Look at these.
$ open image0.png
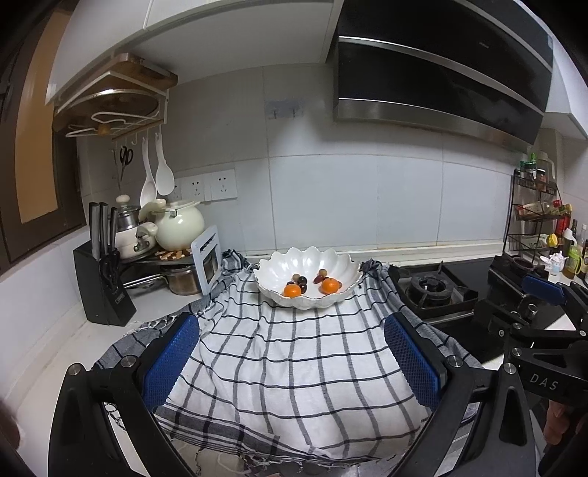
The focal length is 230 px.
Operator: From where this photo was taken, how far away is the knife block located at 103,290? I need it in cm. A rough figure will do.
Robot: roughly 41 centimetres
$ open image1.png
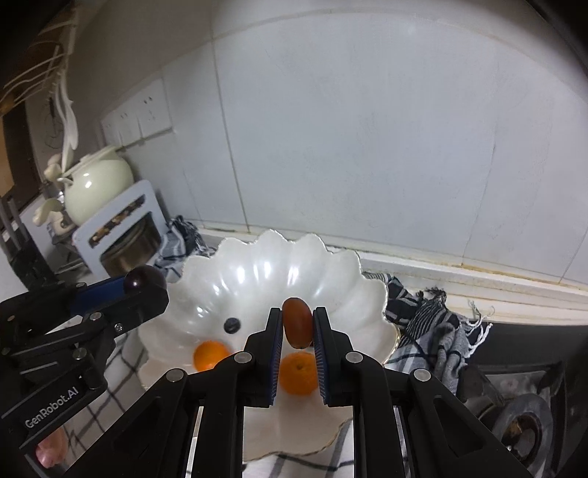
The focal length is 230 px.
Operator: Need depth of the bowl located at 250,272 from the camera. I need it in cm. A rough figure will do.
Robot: roughly 32 centimetres
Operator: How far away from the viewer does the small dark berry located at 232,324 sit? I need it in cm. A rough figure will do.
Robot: roughly 27 centimetres
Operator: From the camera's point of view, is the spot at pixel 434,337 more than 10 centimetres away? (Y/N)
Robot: Y
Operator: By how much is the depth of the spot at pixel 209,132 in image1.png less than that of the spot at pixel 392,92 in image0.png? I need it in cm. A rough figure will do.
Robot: 16 centimetres
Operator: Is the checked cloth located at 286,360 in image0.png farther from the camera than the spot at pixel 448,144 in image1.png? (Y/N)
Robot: Y
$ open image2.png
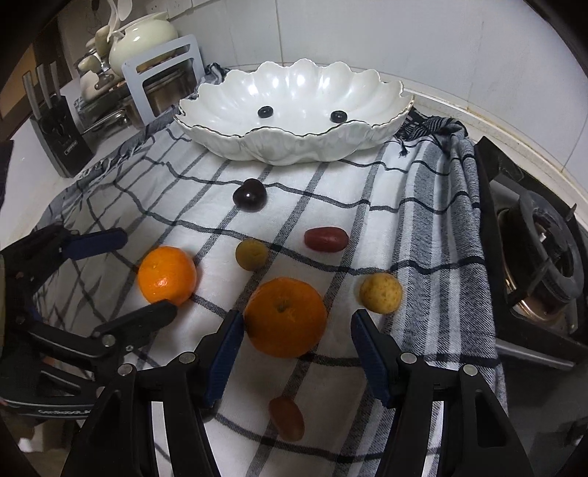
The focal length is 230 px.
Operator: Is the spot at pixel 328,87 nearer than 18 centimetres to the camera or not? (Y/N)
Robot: N
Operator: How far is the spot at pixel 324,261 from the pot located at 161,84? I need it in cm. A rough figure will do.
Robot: roughly 45 centimetres
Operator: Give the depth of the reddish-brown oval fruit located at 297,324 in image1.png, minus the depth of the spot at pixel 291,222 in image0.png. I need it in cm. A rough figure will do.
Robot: -60 centimetres
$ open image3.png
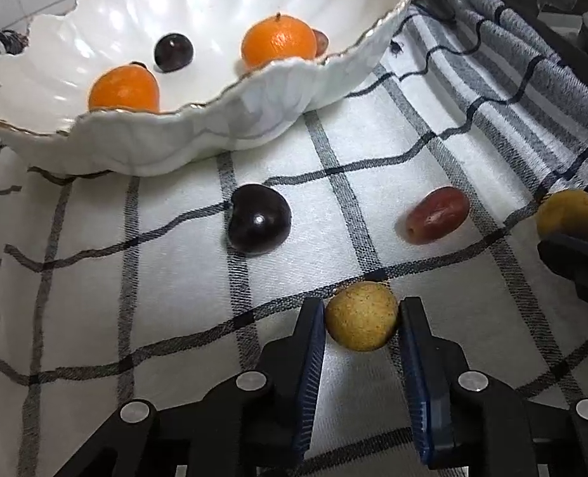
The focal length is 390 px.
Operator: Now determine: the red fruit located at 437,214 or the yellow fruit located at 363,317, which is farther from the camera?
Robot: the red fruit
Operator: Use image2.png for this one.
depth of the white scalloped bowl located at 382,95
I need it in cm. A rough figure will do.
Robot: roughly 24 centimetres
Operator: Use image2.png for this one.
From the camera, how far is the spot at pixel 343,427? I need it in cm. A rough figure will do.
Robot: roughly 10 centimetres
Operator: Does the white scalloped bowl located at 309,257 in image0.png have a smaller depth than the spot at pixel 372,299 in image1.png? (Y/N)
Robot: N
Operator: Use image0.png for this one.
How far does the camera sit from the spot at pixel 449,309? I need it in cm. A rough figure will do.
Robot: roughly 40 centimetres
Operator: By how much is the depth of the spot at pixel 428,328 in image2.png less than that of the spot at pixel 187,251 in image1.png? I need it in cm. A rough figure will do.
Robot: 26 centimetres
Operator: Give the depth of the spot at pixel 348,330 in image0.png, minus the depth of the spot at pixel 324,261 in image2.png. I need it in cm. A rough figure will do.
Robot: 29 centimetres
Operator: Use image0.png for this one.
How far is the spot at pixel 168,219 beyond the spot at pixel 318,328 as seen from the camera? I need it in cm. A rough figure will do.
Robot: roughly 8 centimetres
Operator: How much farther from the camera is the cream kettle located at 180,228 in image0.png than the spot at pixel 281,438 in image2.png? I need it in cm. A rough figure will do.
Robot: 46 centimetres
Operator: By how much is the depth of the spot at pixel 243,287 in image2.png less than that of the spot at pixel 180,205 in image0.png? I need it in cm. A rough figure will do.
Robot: 40 centimetres
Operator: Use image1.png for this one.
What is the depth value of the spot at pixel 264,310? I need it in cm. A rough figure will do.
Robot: roughly 30 centimetres
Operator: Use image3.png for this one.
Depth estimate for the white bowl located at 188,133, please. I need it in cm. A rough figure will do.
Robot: roughly 14 centimetres
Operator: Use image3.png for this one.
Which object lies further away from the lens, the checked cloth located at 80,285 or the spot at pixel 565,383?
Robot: the checked cloth located at 80,285
